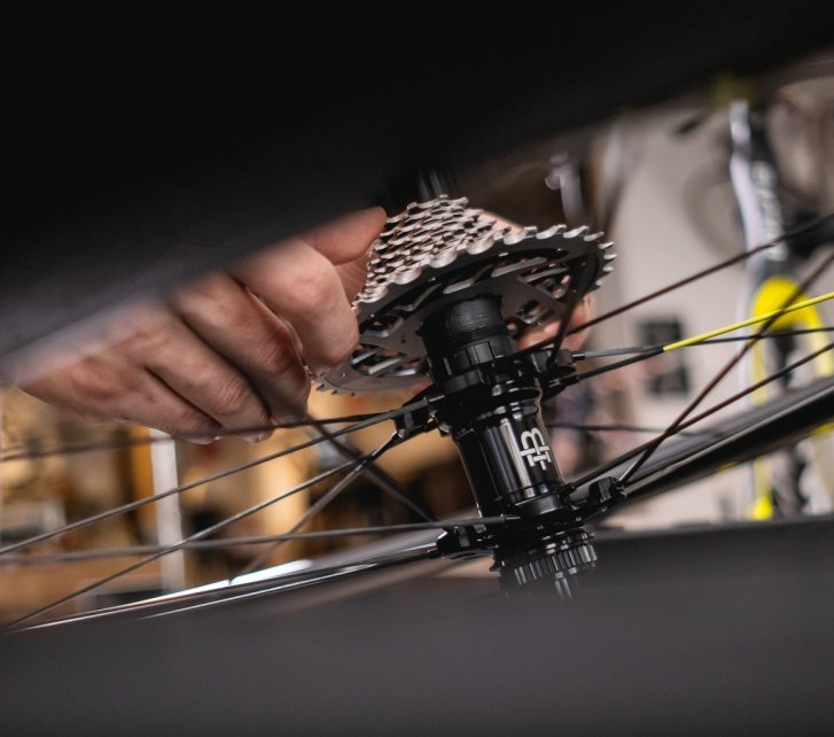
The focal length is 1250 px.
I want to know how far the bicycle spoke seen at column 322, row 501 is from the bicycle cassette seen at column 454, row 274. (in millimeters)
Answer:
~169 millimeters
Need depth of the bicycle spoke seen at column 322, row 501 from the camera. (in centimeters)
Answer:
59.7 centimeters from the camera.
